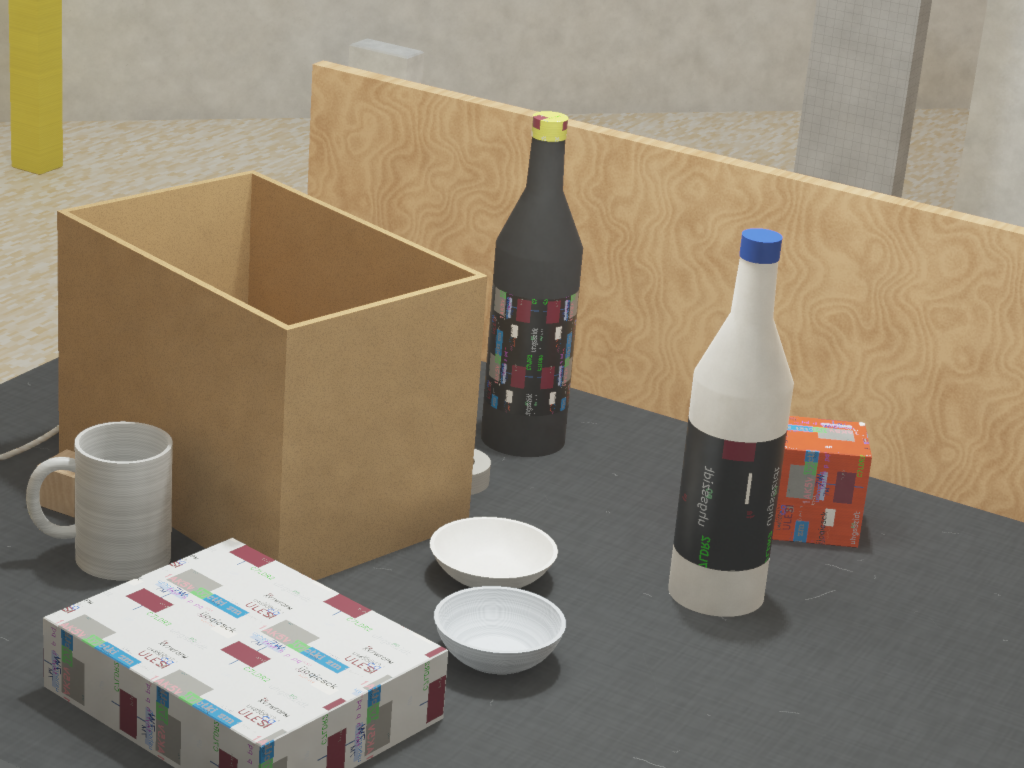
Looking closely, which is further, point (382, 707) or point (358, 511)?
point (358, 511)

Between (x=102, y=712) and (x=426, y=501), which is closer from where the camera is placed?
(x=102, y=712)

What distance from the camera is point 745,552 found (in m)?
1.683

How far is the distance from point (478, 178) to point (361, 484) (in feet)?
2.102

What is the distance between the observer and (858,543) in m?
1.824

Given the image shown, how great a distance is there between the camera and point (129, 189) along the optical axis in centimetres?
481.7

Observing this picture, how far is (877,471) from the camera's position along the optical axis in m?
2.147

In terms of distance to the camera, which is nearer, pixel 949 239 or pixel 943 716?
pixel 943 716

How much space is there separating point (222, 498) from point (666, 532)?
37.5cm

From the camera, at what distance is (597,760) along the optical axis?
4.943ft

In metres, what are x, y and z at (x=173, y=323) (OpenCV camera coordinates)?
(-0.262, -0.047, 1.699)

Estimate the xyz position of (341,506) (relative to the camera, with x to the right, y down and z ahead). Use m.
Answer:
(-0.132, 0.095, 1.698)

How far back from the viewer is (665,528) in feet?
6.012

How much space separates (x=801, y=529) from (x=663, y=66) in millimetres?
3910

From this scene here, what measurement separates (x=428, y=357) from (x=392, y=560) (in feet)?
0.551

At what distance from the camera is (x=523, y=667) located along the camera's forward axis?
62.27 inches

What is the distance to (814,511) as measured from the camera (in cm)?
181.5
